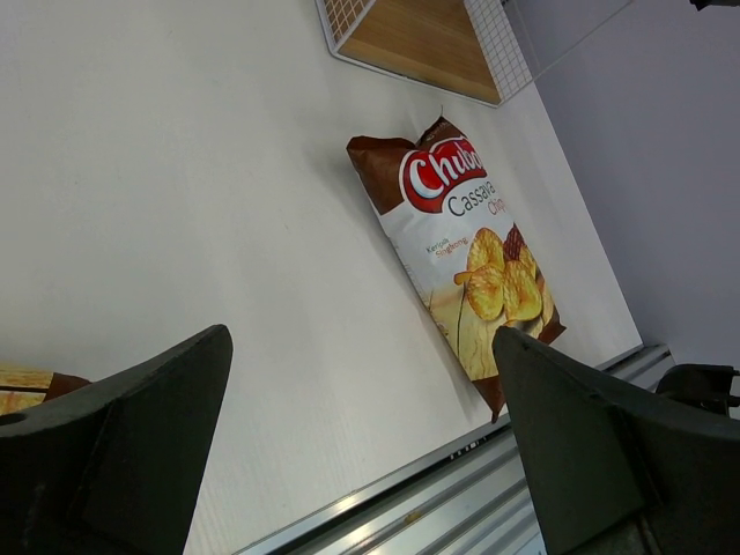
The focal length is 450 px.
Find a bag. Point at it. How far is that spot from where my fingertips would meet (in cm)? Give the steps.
Where the fingertips would meet: at (366, 340), depth ≈ 14.9 cm
Bag: at (453, 234), depth ≈ 38.8 cm
Forward = object depth - fingertip depth = 38.8 - 14.9 = 23.9 cm
Right of the fingertips ≈ 7.2 cm
Down from the fingertips ≈ -6.0 cm
Straight-line distance = √(forward² + right² + down²) = √(23.9² + 7.2² + (-6.0)²) = 25.7 cm
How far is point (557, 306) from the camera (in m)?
0.589
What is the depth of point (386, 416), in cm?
37.1
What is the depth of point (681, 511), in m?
0.065
